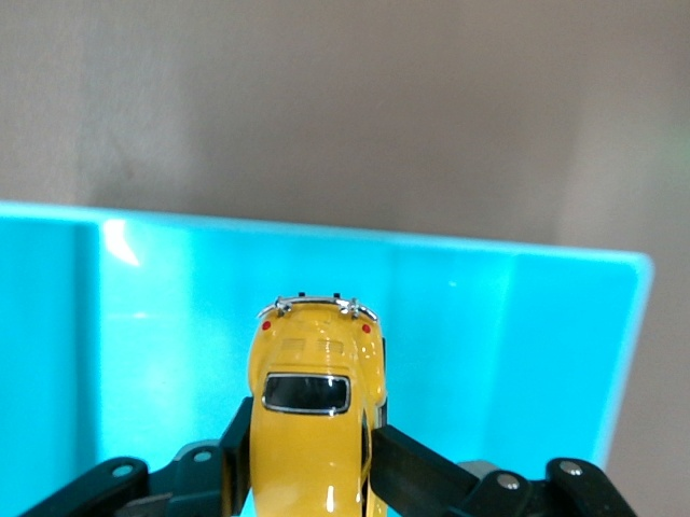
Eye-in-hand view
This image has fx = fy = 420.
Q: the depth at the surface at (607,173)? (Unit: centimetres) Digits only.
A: 34.2
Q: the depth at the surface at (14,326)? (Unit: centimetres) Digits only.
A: 19.0
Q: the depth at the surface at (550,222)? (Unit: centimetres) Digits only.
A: 33.3
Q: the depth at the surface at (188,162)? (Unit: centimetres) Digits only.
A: 24.2
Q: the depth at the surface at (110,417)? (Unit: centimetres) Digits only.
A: 25.5
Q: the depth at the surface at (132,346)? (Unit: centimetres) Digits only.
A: 25.0
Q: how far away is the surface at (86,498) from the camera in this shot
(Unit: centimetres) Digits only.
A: 9.7
